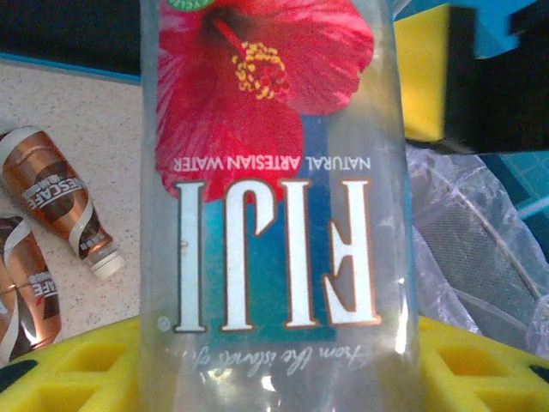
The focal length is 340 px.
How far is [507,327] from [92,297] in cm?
41.3

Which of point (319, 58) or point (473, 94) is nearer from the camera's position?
point (319, 58)

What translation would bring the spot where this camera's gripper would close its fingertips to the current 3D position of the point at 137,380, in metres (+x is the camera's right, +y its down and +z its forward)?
(-0.028, -0.001, -0.030)

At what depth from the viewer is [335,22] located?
6.3 centimetres

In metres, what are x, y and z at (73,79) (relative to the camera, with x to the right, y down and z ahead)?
(-0.285, -0.179, 0.468)

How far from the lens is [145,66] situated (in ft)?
0.20

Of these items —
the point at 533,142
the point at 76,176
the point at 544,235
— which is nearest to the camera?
the point at 533,142

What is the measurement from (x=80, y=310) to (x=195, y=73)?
1.119 ft

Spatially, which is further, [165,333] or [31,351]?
[31,351]

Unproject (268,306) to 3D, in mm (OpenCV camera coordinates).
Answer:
(-1, 16, 54)

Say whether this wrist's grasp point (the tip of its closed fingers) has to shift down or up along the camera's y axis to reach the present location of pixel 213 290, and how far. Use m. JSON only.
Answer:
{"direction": "up", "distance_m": 0.021}

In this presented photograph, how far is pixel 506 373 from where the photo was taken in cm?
6.1

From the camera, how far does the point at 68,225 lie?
0.32 m

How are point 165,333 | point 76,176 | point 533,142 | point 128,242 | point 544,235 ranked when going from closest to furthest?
point 165,333 < point 533,142 < point 76,176 < point 128,242 < point 544,235

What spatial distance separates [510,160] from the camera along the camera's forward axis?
61.6 centimetres

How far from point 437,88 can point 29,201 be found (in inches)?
13.77

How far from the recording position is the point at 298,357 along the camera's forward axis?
5.3cm

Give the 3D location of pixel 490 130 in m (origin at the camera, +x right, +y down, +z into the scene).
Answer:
(0.093, -0.032, 0.142)

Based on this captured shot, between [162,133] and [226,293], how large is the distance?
0.03 meters

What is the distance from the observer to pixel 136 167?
1.502 ft

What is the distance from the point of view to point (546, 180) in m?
0.58

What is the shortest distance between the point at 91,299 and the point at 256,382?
34.4 cm

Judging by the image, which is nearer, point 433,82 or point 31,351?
point 433,82

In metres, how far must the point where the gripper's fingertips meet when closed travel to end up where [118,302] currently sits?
0.31

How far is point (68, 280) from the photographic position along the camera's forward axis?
330 mm

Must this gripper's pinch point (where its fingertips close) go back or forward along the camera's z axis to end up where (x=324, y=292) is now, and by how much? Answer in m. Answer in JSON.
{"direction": "back", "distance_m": 0.038}

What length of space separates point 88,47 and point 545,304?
2.115 feet
